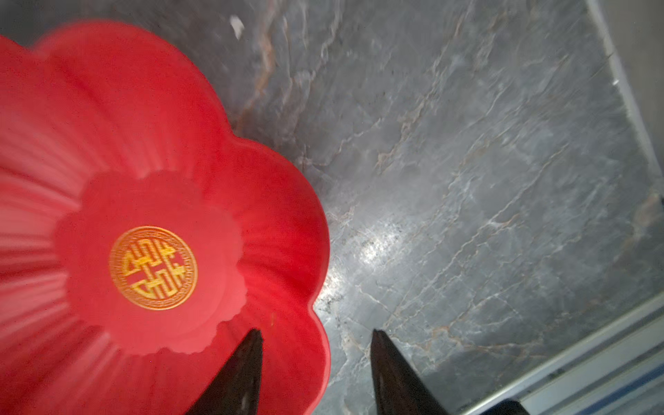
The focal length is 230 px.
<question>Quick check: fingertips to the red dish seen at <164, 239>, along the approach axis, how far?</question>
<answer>Around 7.5 cm</answer>
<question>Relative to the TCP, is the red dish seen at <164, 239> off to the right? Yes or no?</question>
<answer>No</answer>
